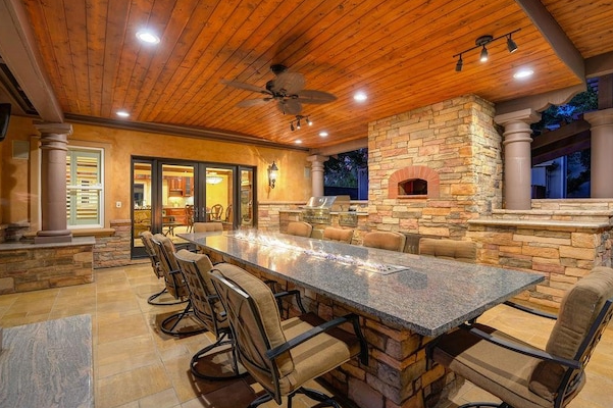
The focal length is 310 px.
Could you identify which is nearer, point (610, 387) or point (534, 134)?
point (610, 387)

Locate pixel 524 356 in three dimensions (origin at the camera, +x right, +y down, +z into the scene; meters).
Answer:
(1.12, 0.78, 1.54)

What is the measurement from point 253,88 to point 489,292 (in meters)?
2.73

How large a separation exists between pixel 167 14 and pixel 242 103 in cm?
120

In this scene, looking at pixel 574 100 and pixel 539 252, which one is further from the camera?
pixel 574 100

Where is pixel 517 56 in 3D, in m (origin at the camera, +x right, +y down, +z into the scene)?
(2.28, -1.59, 3.23)

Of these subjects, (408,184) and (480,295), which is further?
(408,184)

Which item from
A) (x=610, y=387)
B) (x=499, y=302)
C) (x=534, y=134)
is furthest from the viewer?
(x=534, y=134)

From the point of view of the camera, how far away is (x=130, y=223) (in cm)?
597

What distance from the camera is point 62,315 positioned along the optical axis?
3496 mm

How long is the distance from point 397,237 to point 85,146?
18.7 feet

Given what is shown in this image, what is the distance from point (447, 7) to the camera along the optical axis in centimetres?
245

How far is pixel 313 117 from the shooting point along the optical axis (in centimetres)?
566

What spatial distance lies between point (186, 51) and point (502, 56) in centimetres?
336

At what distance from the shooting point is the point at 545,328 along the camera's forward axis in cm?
294

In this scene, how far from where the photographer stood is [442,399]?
6.26ft

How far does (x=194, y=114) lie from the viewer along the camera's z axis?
5.52 m

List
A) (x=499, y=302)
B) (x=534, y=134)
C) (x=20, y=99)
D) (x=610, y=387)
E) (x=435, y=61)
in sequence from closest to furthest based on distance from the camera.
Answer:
1. (x=499, y=302)
2. (x=610, y=387)
3. (x=435, y=61)
4. (x=20, y=99)
5. (x=534, y=134)

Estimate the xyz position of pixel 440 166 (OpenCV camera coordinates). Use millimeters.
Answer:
(2130, -593, 4811)

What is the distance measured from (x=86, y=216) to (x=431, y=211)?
245 inches

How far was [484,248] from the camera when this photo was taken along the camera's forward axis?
4122 mm

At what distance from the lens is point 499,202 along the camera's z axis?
496 centimetres

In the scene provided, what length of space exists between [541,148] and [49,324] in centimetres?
919
